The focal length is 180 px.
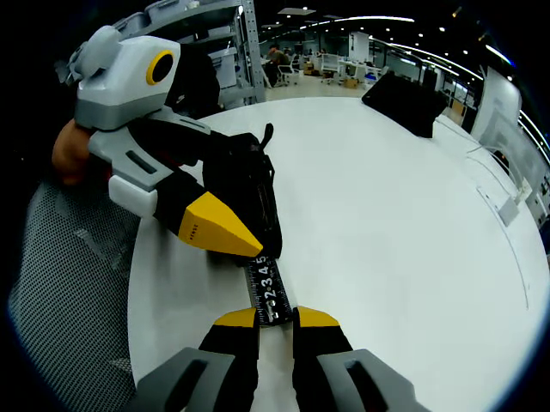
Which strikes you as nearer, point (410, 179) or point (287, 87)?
point (410, 179)

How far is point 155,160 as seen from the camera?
10.5 centimetres

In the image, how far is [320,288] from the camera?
13.0cm

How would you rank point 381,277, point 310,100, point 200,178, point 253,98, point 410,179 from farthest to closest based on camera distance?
point 253,98, point 310,100, point 200,178, point 410,179, point 381,277

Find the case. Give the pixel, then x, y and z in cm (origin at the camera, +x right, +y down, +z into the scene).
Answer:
(250, 190), at (-1.8, -1.9, 12.6)

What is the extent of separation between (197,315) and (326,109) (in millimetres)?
422

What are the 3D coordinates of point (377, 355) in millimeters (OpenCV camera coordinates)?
(75, 103, 90)

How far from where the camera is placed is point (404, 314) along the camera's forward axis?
0.105 m

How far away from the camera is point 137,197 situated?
8.5 cm

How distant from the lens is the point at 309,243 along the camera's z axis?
15.5 centimetres

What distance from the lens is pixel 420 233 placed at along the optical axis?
144mm

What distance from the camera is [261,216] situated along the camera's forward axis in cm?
12.9

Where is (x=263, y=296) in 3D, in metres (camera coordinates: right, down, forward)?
(-0.009, 0.051, 0.110)

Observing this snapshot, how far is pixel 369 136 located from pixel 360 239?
204mm

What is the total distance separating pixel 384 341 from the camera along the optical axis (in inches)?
3.78

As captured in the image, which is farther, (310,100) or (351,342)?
(310,100)

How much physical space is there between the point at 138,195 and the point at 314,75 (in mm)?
5064

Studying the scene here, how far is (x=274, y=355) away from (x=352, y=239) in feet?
0.378
